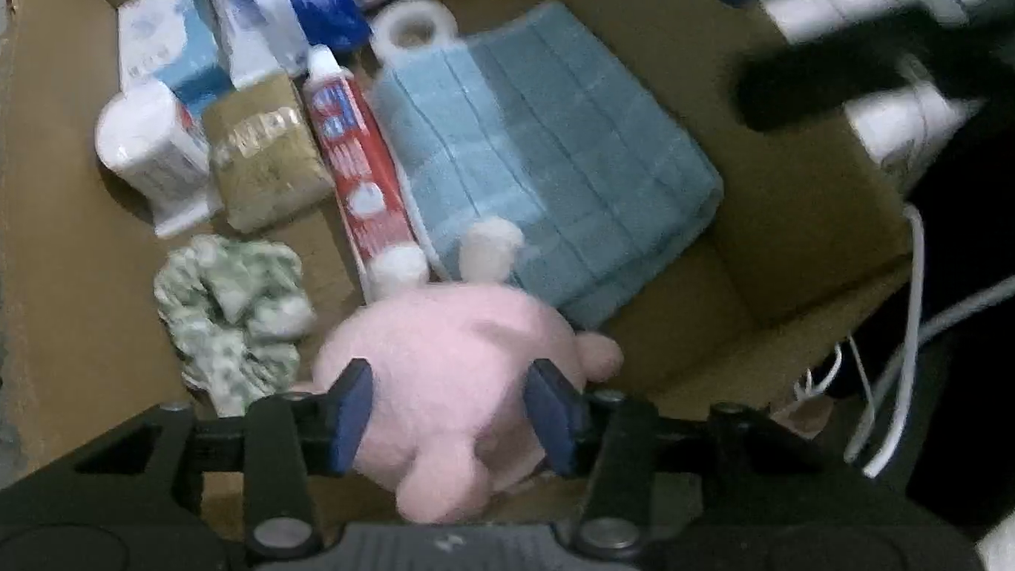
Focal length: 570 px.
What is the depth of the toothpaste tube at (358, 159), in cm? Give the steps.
Real span ≈ 2.8 cm
Endpoints: (329, 169), (388, 150)
Span in pixels = √((388 − 329)² + (169 − 150)²) = 62 px
Depth = focal length × real span ÷ span in pixels = 570 × 2.8 ÷ 62 = 25.7 cm
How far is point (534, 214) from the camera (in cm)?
22.8
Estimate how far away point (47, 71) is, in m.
0.231
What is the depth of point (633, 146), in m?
0.223
